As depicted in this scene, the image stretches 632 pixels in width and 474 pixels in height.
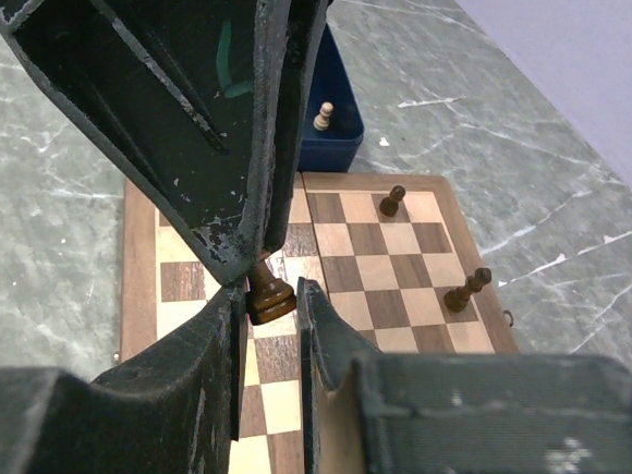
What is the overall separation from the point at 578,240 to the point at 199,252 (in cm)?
46.9

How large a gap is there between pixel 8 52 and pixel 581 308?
586mm

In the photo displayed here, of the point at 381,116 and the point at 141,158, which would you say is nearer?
the point at 141,158

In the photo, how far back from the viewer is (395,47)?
59.8 centimetres

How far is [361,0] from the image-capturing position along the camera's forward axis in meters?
0.641

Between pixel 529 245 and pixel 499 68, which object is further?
pixel 499 68

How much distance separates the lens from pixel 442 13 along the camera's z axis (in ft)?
2.216

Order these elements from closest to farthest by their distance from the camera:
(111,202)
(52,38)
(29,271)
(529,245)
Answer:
1. (52,38)
2. (29,271)
3. (111,202)
4. (529,245)

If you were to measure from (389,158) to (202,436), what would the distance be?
0.436 meters

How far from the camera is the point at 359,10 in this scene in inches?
24.64

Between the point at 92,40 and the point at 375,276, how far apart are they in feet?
0.949

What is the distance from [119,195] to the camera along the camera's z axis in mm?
378

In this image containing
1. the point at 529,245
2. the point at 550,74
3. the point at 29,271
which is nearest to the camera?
the point at 29,271

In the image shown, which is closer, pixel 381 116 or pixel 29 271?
pixel 29 271

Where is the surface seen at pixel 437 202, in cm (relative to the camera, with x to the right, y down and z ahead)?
(10.9, -3.2, 43.1)

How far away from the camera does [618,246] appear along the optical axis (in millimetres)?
499

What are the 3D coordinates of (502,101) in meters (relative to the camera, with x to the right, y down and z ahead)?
(0.230, -0.167, 0.592)

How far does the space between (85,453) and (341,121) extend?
437 millimetres

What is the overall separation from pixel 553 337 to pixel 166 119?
400 millimetres

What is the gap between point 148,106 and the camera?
0.114 meters

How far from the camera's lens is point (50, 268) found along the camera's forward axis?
331mm

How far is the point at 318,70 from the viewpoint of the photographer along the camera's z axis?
1.646 feet

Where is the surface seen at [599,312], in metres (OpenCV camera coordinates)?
(0.259, 0.069, 0.444)
